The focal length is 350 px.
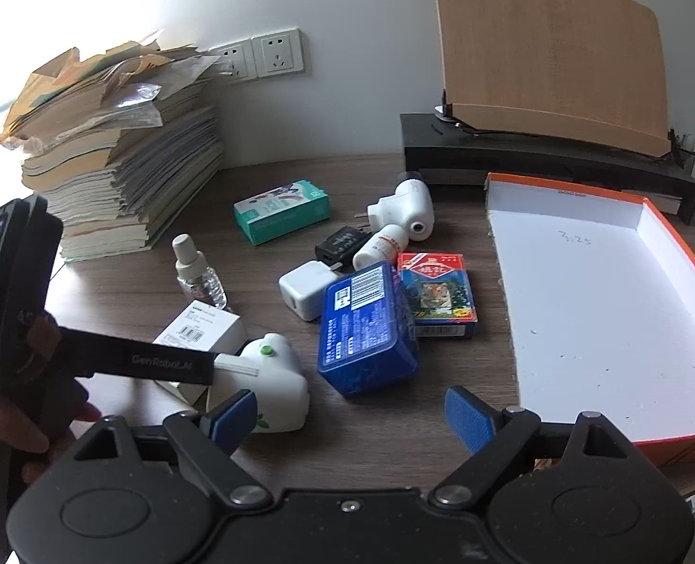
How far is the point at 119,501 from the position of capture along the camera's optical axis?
1.73 inches

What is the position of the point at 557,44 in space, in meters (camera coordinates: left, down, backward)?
(-0.290, -0.342, -0.346)

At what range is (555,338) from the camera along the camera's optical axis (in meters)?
0.24

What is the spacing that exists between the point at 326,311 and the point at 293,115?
469 millimetres

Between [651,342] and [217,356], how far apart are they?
345mm

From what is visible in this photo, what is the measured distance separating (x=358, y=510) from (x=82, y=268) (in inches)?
22.12

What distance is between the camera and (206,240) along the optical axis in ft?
1.40

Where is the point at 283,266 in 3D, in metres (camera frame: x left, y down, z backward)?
(0.066, -0.016, -0.357)

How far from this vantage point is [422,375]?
0.773ft

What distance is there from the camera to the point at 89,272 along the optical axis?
1.367 feet

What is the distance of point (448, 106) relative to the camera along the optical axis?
405mm

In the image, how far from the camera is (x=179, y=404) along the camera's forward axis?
234 mm

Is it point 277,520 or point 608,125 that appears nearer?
point 277,520

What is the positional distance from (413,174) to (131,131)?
1.180 feet

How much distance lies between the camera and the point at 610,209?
351 mm

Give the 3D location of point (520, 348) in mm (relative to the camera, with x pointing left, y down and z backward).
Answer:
(-131, 49, -241)

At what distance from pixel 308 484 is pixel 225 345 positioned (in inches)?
4.65

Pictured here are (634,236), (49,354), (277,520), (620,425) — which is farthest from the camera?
(634,236)

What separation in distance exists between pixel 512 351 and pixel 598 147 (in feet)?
1.24

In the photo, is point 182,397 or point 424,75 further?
point 424,75

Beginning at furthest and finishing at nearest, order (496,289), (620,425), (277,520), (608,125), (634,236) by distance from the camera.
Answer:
(608,125) > (634,236) > (496,289) > (620,425) > (277,520)

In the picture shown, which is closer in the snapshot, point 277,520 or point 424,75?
point 277,520

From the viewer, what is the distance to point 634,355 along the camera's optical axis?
214 mm
